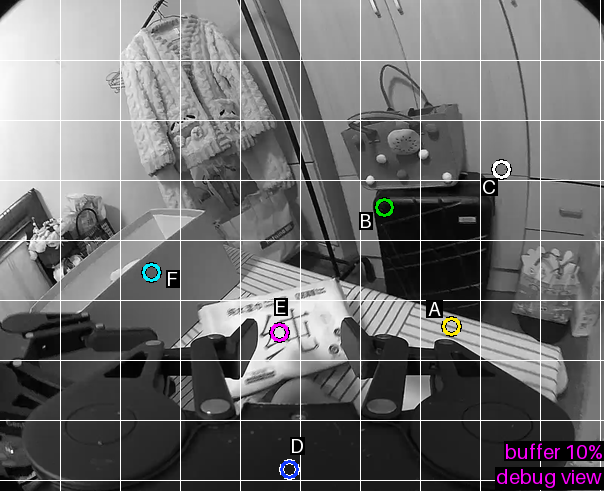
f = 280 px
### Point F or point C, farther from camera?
point C

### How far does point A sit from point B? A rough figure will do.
approximately 587 mm

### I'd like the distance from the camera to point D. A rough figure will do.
approximately 39 mm

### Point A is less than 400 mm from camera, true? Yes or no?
yes

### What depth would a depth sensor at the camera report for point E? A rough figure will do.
approximately 202 mm

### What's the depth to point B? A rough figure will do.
approximately 751 mm

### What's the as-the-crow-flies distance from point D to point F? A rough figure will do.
approximately 284 mm

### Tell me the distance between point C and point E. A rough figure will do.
approximately 859 mm

